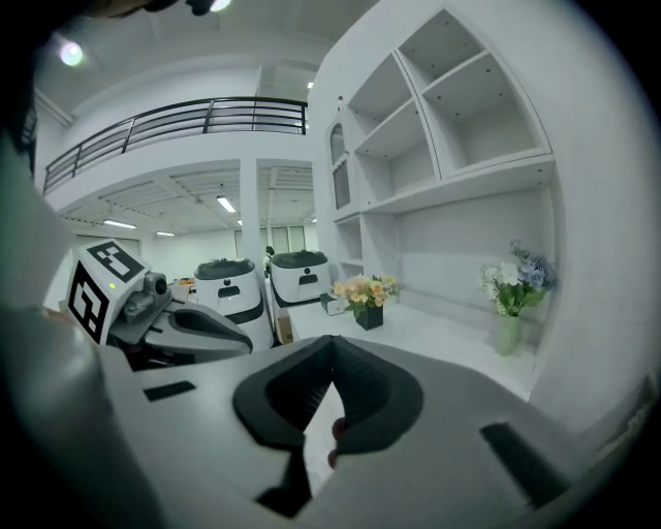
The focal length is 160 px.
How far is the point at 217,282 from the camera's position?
1025 millimetres

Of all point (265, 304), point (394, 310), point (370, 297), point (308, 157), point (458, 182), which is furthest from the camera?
point (308, 157)

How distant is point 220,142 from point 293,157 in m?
1.078

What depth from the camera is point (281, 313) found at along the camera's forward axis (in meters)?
1.035

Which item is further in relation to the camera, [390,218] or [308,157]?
[308,157]

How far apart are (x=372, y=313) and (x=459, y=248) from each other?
17.75 inches

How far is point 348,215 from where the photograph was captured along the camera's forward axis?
0.819 metres

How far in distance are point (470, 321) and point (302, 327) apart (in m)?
0.732

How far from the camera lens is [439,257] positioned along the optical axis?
63.3 centimetres

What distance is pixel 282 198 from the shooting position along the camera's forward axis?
3878 millimetres

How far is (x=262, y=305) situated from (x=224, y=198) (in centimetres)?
275.7

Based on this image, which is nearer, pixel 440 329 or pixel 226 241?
pixel 440 329

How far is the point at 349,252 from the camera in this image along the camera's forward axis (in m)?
1.025

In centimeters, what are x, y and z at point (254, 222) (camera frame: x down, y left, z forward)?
(-46.2, 100.1, 183.8)

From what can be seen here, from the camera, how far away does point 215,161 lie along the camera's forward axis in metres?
1.619

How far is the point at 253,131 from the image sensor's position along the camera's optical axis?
5.652ft

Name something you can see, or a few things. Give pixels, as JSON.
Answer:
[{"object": "railed gallery", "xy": [175, 120]}]

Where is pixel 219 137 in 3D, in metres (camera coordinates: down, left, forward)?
(-1.682, 1.581, 1.554)
